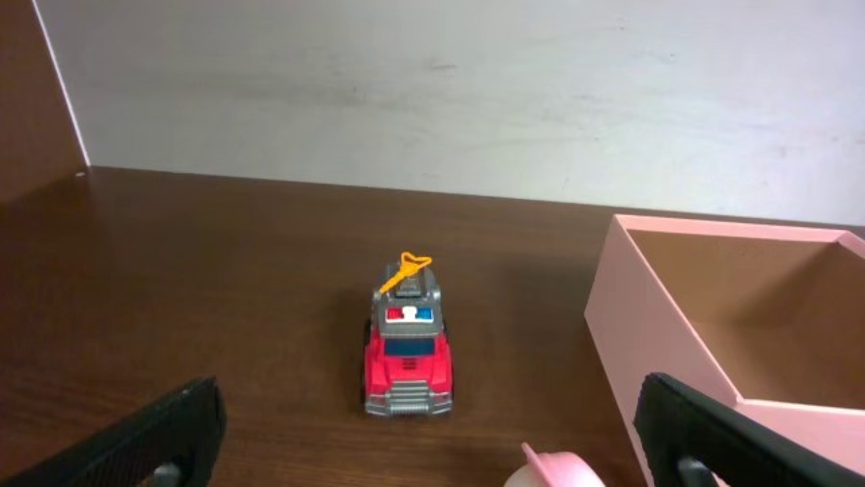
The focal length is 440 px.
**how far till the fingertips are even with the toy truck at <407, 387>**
The forward distance from the fingertips along the gripper's axis to the toy truck at <407, 387> is 13.9 cm.

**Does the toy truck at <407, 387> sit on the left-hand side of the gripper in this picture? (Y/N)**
Y.

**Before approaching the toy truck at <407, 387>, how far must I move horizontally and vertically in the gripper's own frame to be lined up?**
The in-plane displacement from the gripper axis to the toy truck at <407, 387> amounts to 1.7 cm to the left and 13.1 cm down.

